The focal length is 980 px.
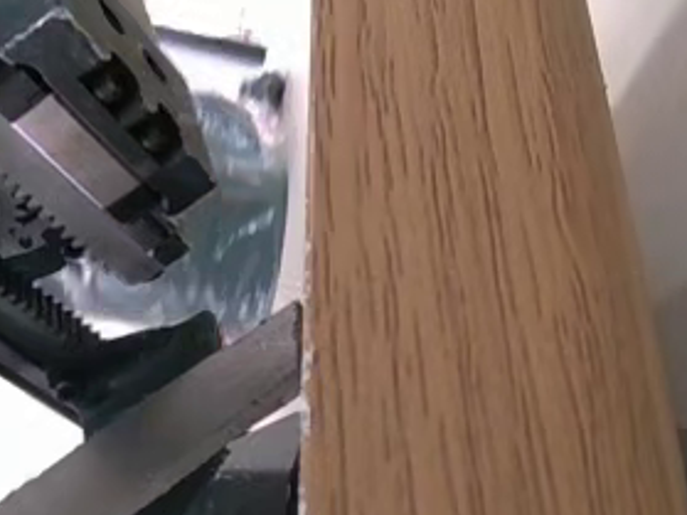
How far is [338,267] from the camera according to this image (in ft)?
0.25

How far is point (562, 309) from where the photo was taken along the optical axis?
0.07 m

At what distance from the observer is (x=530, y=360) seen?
0.07m

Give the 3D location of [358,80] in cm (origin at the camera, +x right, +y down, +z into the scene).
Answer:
(0.1, -1.6, 9.3)

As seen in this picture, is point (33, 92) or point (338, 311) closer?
point (338, 311)

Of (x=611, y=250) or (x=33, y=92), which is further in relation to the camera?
(x=33, y=92)

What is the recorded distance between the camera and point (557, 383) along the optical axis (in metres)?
0.07

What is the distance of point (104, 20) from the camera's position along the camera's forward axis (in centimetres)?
13.4

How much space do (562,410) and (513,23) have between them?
0.05m

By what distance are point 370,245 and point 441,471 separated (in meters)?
0.02

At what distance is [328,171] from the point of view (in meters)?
0.09

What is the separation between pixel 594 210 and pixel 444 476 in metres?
0.03

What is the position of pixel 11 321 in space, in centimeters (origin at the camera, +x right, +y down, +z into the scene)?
(-5.2, 1.0, 15.3)

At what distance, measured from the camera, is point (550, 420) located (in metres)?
0.07

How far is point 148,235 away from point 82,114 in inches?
0.82

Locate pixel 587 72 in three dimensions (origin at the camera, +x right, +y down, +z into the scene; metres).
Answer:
(0.024, -0.018, 0.098)

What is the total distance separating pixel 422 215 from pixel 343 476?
26 mm

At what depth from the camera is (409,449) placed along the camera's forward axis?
0.07 m

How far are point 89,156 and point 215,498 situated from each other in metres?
0.07

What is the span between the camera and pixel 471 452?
2.58 inches
